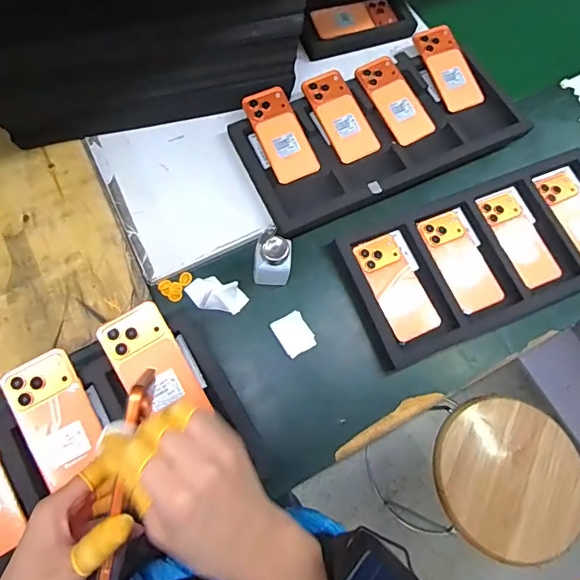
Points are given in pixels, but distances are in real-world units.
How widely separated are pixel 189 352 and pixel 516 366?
4.567ft

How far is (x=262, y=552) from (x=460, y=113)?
2.692ft

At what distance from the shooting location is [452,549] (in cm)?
143.5

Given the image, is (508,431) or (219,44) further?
(508,431)

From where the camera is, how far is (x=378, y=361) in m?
0.731

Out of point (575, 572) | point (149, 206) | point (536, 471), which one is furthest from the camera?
point (575, 572)

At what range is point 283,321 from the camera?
714 mm

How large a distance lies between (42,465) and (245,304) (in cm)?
34.7

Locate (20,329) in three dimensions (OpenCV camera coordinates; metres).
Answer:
(-0.426, 0.062, 0.673)

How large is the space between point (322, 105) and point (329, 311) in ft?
1.225

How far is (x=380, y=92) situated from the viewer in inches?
31.50

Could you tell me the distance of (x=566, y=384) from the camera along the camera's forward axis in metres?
1.548

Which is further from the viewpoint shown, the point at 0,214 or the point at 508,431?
the point at 508,431

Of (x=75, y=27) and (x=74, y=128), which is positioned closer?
(x=75, y=27)

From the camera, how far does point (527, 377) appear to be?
158.8 cm

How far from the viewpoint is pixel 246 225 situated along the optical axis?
736 millimetres

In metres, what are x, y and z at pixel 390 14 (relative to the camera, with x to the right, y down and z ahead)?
(0.214, -0.586, 0.891)

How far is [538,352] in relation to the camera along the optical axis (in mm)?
1580

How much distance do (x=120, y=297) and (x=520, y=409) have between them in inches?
36.92

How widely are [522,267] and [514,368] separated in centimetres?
92.5

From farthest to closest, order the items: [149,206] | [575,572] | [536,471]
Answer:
[575,572] > [536,471] > [149,206]

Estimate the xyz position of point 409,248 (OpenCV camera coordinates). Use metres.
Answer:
(0.207, -0.075, 0.770)

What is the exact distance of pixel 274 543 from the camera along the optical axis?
30.8cm
